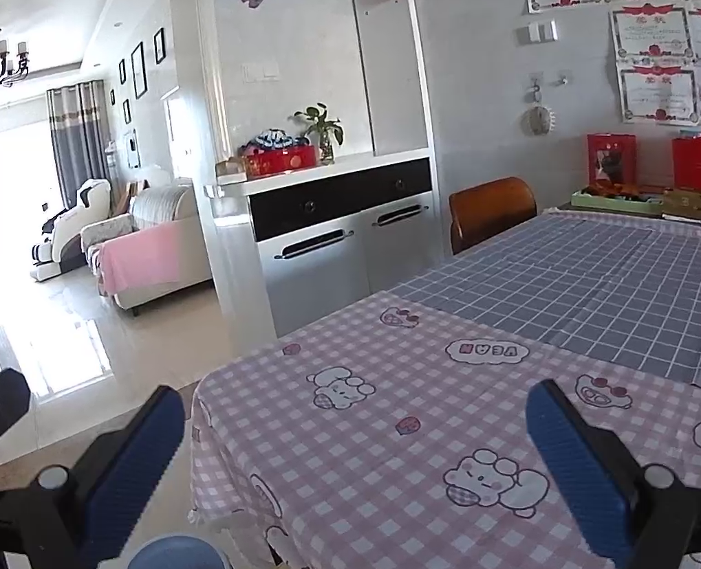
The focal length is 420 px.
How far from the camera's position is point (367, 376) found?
1.515 ft

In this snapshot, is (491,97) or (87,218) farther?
(87,218)

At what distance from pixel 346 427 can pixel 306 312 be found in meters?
1.096

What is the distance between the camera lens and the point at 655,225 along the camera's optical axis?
809 millimetres

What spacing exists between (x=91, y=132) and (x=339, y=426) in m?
6.396

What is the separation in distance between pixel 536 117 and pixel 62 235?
16.555ft

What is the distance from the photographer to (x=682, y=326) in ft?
1.389

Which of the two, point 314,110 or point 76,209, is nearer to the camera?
point 314,110

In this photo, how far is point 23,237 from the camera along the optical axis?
4512 millimetres

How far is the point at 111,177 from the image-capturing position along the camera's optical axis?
5.304m

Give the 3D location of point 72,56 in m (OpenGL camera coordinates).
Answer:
(-3.348, 2.690, -3.716)

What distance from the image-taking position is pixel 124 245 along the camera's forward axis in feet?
8.389

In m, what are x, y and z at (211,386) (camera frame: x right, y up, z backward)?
(-0.164, -0.121, -0.473)

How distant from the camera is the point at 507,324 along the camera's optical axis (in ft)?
1.725

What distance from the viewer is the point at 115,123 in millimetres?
4724

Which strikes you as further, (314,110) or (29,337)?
(29,337)

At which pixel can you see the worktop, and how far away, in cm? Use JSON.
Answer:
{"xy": [488, 428], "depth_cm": 35.1}

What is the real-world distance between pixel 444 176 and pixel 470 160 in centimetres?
16.0
